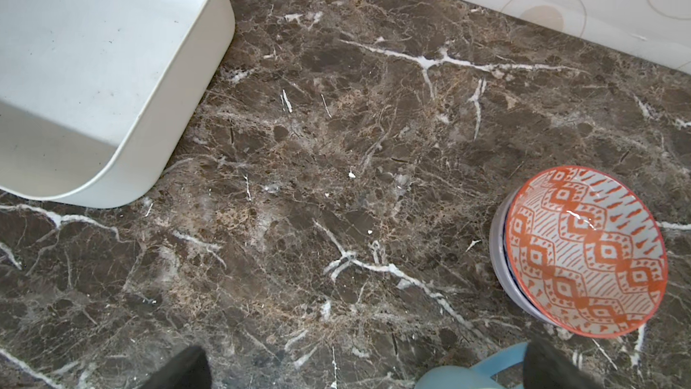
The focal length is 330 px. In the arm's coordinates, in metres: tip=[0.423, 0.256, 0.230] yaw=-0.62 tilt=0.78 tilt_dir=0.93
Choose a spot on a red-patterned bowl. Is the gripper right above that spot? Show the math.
Red-patterned bowl: at (585, 250)
Spot straight below the gripper: (358, 311)
Gap right in the picture: about 0.196 m
Gap up in the picture: about 0.048 m
Picture right, in the arm's axes = (cos(yaw), sin(yaw)) = (cos(-0.62), sin(-0.62)) = (0.814, -0.581)
Picture up, in the arm's axes = (-sin(yaw), cos(yaw)) = (0.581, 0.814)
Move = gap right * picture right + gap up * picture up = 0.196 * (0.814, -0.581) + 0.048 * (0.581, 0.814) = (0.187, -0.075) m
Target = tip + move = (0.423, 0.256) + (0.187, -0.075) = (0.610, 0.181) m
Distance to move = sqrt(0.187^2 + (-0.075)^2) = 0.201 m
Lined up (within 0.02 m)? 0.201 >= 0.02, so no
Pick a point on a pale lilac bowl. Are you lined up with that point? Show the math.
Pale lilac bowl: at (499, 255)
Spot straight below the gripper: (358, 311)
Gap right in the picture: about 0.109 m
Gap up in the picture: about 0.041 m
Picture right, in the arm's axes = (cos(yaw), sin(yaw)) = (cos(-0.62), sin(-0.62)) = (0.814, -0.581)
Picture up, in the arm's axes = (-sin(yaw), cos(yaw)) = (0.581, 0.814)
Move = gap right * picture right + gap up * picture up = 0.109 * (0.814, -0.581) + 0.041 * (0.581, 0.814) = (0.113, -0.030) m
Target = tip + move = (0.423, 0.256) + (0.113, -0.030) = (0.536, 0.226) m
Distance to move = sqrt(0.113^2 + (-0.030)^2) = 0.117 m
Lined up (within 0.02 m)? 0.117 >= 0.02, so no
